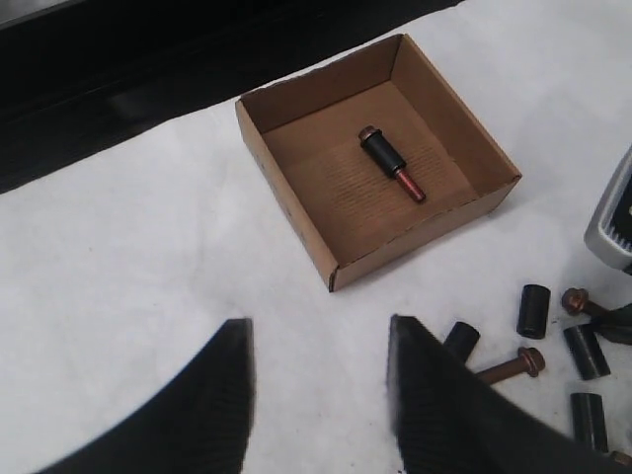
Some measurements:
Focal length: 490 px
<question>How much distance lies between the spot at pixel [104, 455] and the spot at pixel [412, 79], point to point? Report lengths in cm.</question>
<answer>My estimate is 37.6 centimetres.</answer>
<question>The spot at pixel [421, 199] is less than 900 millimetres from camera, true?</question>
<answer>Yes.</answer>
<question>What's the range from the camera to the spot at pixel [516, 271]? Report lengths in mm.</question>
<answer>361 millimetres or so.</answer>
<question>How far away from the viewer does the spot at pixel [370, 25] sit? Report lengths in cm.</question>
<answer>About 46.6 centimetres from the camera.</answer>
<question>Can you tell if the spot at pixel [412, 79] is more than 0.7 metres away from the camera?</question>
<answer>No.</answer>
